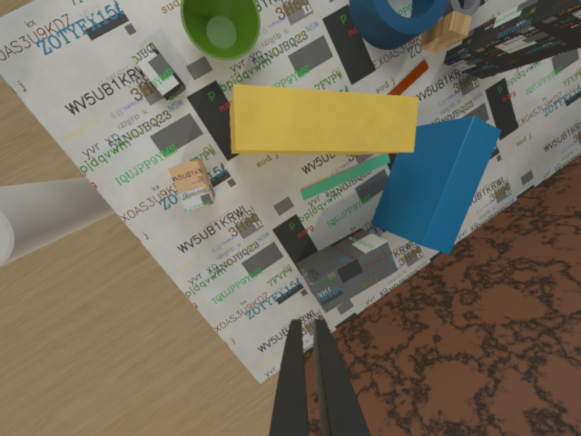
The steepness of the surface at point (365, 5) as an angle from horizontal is 90°.
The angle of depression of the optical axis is 72°.
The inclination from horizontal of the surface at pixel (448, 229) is 0°.
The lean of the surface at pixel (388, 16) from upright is 89°.
